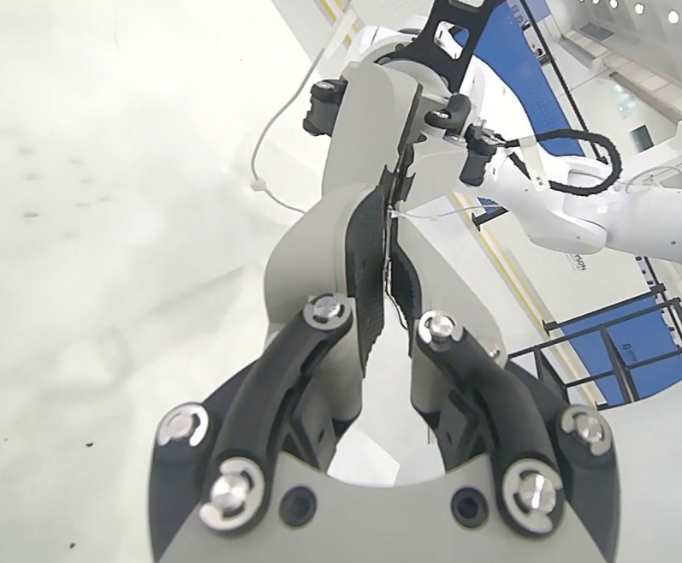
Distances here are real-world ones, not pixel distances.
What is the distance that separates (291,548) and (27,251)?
0.246 meters

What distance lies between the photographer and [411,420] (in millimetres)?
1709

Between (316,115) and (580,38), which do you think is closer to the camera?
(316,115)

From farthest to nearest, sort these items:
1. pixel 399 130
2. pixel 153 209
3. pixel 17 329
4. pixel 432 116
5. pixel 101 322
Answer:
pixel 153 209, pixel 101 322, pixel 17 329, pixel 432 116, pixel 399 130

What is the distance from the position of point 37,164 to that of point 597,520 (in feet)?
1.020

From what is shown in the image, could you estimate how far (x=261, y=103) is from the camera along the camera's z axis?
0.465m

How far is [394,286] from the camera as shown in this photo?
114 millimetres

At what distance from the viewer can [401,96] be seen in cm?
12.3

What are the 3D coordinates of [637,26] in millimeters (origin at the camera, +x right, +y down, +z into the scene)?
(4583, -3917, 5273)

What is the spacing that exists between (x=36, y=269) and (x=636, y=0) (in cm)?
787.2

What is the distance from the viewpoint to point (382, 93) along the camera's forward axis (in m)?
0.128

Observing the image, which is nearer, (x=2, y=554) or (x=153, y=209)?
(x=2, y=554)

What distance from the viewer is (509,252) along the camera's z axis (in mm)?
3710

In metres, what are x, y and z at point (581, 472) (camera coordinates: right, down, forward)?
(0.041, 0.033, 0.070)

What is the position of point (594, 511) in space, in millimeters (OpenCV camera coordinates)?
(41, 38, 66)

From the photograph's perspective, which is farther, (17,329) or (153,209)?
(153,209)

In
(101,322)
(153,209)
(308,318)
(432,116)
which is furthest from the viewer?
(153,209)

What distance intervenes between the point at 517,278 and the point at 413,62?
3.981 meters

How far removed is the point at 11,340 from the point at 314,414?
0.684 ft

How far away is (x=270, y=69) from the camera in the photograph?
504 mm

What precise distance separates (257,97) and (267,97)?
0.83 inches

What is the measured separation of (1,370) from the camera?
0.216m

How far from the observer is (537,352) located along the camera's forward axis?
2.058 meters
